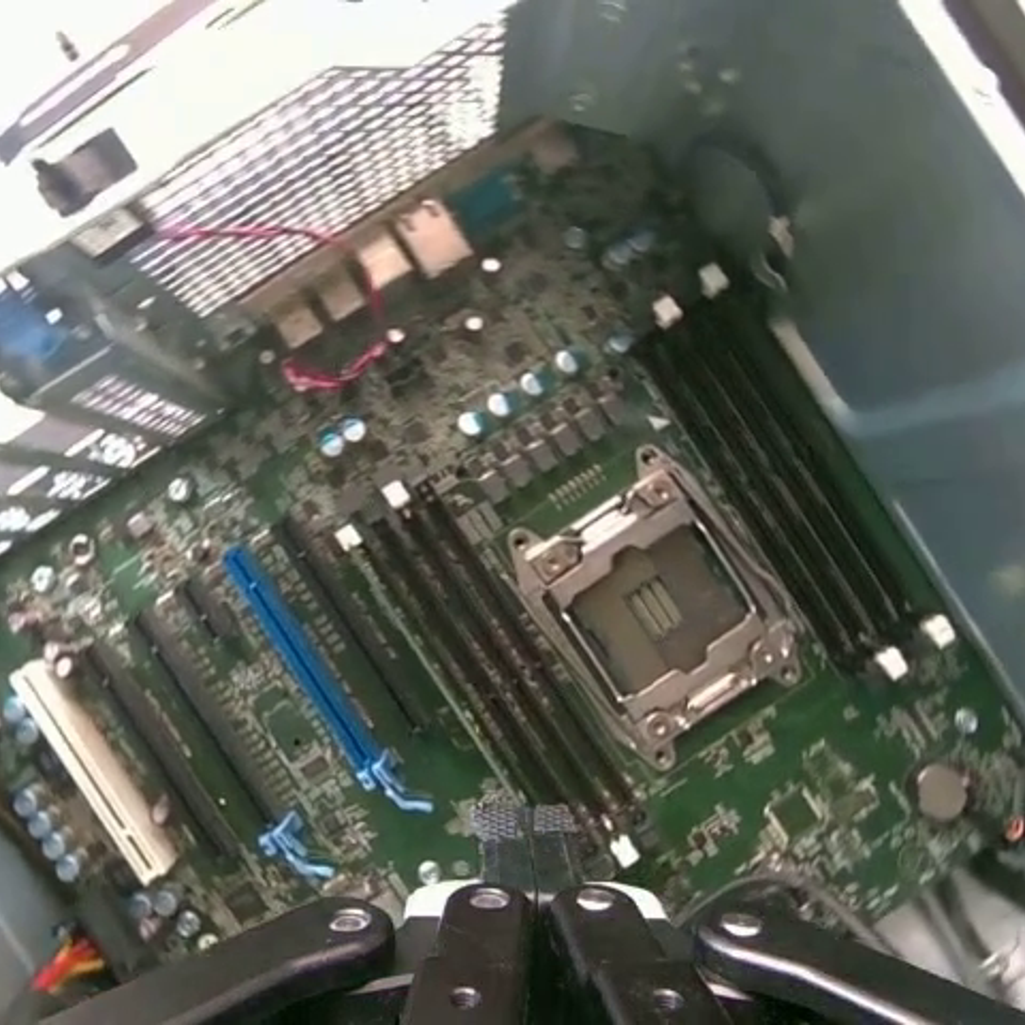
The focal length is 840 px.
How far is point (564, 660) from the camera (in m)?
0.306
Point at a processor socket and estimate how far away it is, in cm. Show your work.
Location: (650, 588)
Edge pixels: (596, 508), (723, 703)
Apparent size = √((723 - 596)² + (703 - 508)²) = 233 px
Real size ≈ 8.4 cm
Depth = focal length × real size / apparent size = 840 × 8.4 / 233 = 30.3 cm
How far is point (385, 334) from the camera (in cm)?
29.8
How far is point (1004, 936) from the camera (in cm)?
32.9
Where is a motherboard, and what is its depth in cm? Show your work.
Location: (571, 560)
Edge pixels: (81, 893), (836, 438)
Apparent size = √((836 - 81)² + (893 - 438)²) = 882 px
Real size ≈ 32.0 cm
Depth = focal length × real size / apparent size = 840 × 32.0 / 882 = 30.5 cm
